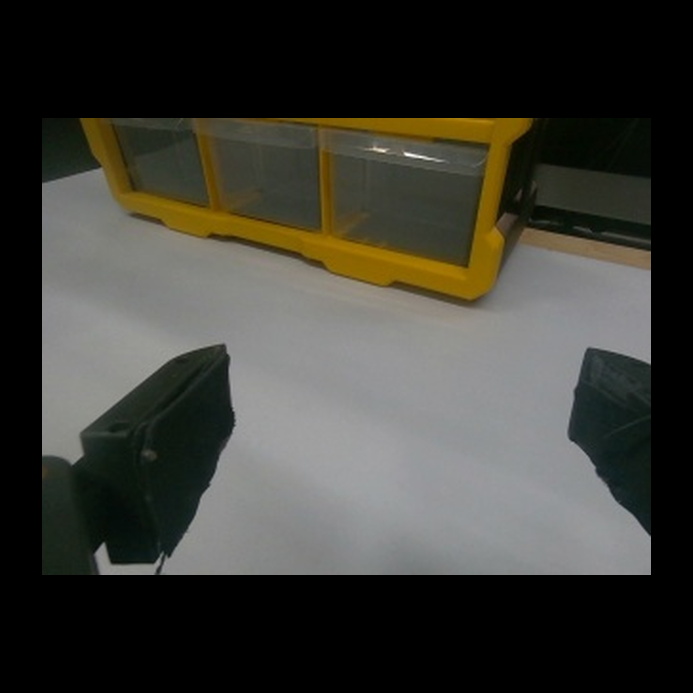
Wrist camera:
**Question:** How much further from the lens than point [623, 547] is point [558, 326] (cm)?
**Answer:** Around 11.7 cm.

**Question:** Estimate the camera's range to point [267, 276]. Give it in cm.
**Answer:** Around 33.5 cm.

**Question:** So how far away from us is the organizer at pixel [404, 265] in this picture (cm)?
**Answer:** Around 29.7 cm.

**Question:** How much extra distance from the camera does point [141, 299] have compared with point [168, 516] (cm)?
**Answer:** Around 23.9 cm.

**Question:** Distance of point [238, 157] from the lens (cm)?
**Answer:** Around 33.7 cm.

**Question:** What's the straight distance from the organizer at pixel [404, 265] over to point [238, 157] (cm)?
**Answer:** Around 16.5 cm.

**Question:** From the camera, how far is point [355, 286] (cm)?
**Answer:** Around 32.0 cm.

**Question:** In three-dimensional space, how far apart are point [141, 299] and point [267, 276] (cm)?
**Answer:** Around 9.4 cm.

